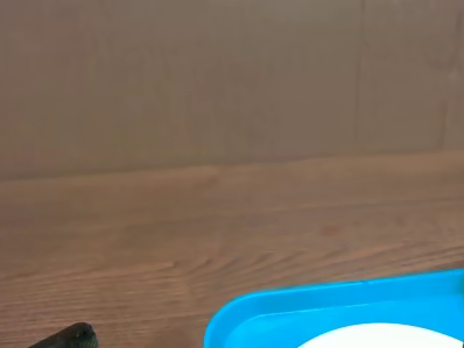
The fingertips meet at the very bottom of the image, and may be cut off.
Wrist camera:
How far ahead of the fingertips, along the approach axis, is the tray near 271,320? Answer: 0.177 m from the fingertips.
How far do the fingertips need to slide left or right to match up with the tray near 271,320? Answer: From here, 0.009 m to the left.
